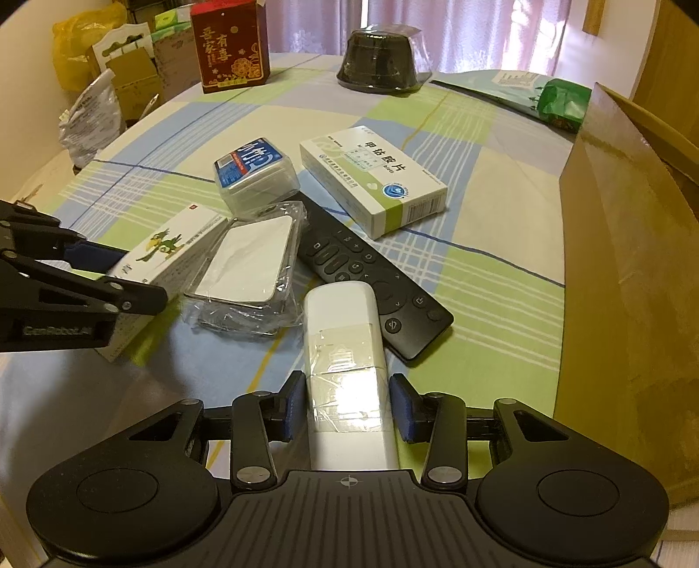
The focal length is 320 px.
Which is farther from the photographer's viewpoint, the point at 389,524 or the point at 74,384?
the point at 74,384

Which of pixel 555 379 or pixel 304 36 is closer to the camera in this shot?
pixel 555 379

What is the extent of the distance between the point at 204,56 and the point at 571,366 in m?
0.582

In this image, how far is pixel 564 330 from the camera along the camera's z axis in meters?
0.183

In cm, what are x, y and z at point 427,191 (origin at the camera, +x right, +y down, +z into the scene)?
(5.7, -8.1, 22.5)

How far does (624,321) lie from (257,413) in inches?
6.08

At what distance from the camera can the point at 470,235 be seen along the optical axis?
0.768 ft

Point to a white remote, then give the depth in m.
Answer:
(345, 344), 0.139 m

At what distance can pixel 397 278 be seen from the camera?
19.1cm

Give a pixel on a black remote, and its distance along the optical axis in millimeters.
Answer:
[371, 271], 194 millimeters

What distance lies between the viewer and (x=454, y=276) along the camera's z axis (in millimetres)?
212

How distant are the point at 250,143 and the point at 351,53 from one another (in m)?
0.273

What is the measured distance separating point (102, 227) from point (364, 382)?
291mm

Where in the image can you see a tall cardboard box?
(634, 262)

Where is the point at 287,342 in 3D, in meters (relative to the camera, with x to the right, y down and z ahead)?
(-0.035, 0.023, 0.183)

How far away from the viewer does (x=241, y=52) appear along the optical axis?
36.7 centimetres

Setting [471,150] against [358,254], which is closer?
[358,254]

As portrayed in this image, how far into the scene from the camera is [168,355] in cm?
17.6

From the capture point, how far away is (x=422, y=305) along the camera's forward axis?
0.594ft

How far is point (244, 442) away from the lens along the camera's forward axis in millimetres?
69
